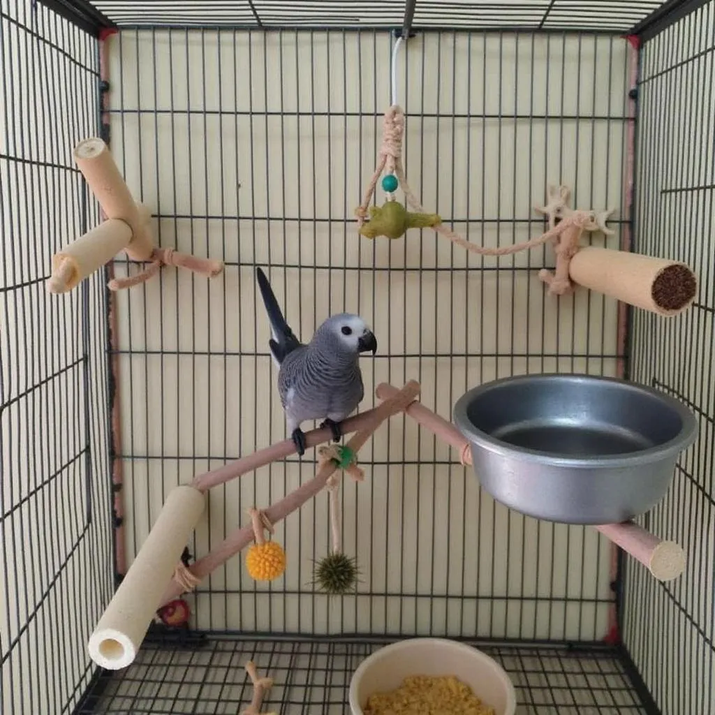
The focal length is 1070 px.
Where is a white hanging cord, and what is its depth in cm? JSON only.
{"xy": [394, 70], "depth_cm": 139.4}
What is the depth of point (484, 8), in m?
1.36
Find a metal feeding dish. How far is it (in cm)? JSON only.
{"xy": [574, 445], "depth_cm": 124.1}
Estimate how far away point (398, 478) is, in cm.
154.4
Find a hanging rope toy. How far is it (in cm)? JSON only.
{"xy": [424, 219], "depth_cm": 131.0}
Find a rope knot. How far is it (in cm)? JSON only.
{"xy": [392, 133], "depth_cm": 129.2}
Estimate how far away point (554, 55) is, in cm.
144.5
